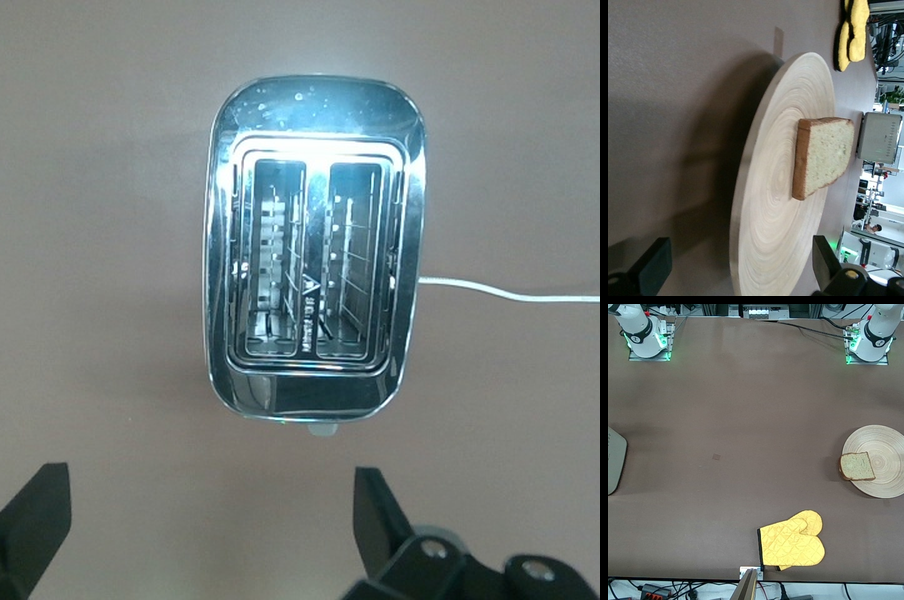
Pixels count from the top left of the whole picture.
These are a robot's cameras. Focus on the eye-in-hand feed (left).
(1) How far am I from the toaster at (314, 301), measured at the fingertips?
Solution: 8.0 inches
